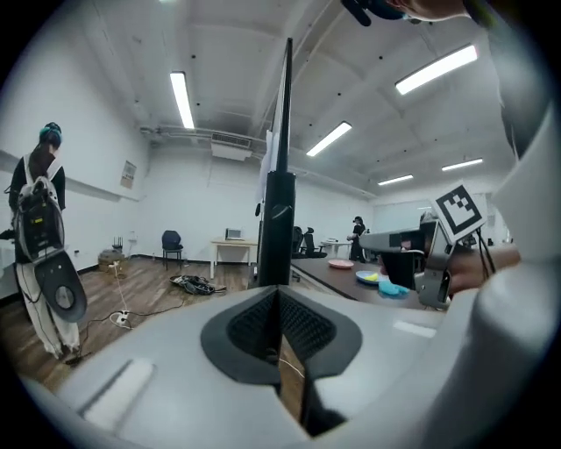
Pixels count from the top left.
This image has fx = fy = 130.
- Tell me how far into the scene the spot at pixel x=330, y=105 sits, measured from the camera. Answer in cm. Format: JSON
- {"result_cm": 221}
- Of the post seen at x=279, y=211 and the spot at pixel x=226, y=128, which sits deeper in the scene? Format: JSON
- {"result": "spot at pixel x=226, y=128"}
